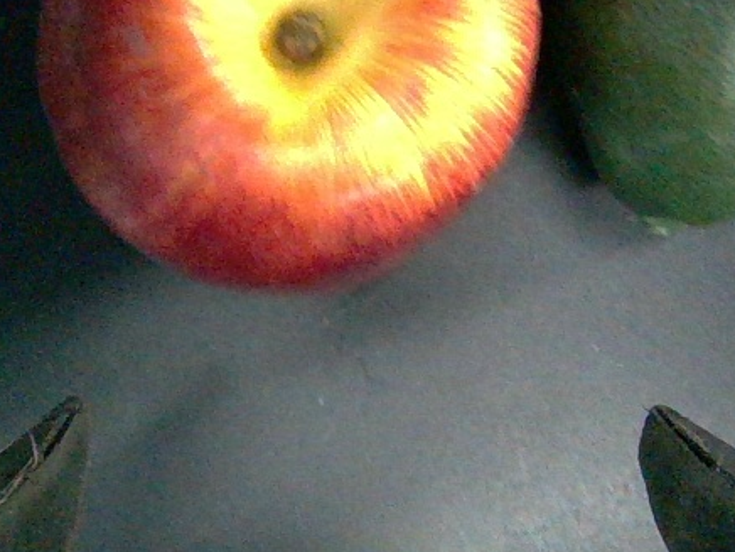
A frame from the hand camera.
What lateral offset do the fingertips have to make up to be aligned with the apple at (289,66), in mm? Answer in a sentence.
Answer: Centering the tool tip on the apple at (289,66) calls for a sideways translation of 11 mm to the left.
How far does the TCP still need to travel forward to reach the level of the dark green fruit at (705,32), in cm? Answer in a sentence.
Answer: Looking down the gripper's axis, the fingertips are behind the dark green fruit at (705,32) by 4.7 cm.
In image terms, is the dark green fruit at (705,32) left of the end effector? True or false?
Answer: False
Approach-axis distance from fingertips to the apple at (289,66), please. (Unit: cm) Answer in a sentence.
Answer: Counting only the direction the gripper points, the apple at (289,66) is ahead of the jaw tips by 1.6 cm.
